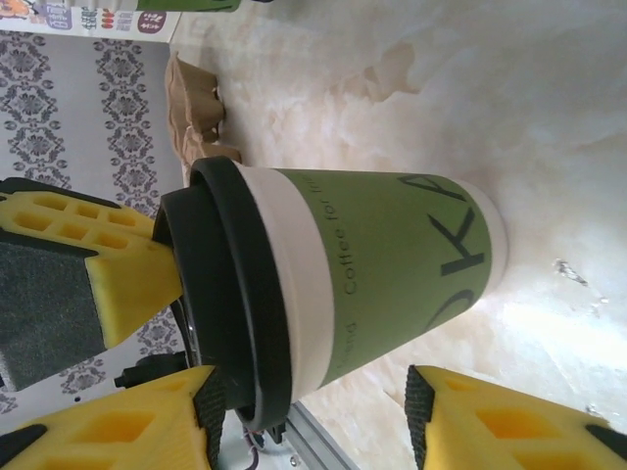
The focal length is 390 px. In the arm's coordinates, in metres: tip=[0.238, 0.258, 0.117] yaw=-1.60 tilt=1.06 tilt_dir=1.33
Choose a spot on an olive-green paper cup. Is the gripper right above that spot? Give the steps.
Olive-green paper cup: at (392, 264)
Going straight down, the gripper lands at: (560, 295)
Gap right in the image: about -0.014 m
Gap up in the image: about 0.021 m
Image right, in the arm's axes = (cos(yaw), sin(yaw)) = (cos(-1.60), sin(-1.60)) = (-0.029, -1.000)
Image up, in the arm's axes = (-sin(yaw), cos(yaw)) = (1.000, -0.029)
Move = gap right * image right + gap up * image up = -0.014 * (-0.029, -1.000) + 0.021 * (1.000, -0.029) = (0.021, 0.013) m
New position = tip + move = (0.238, 0.258) + (0.021, 0.013) = (0.259, 0.271) m
Length of the move = sqrt(0.021^2 + 0.013^2) = 0.025 m
Lined up (within 0.02 m)? 0.025 >= 0.02, so no
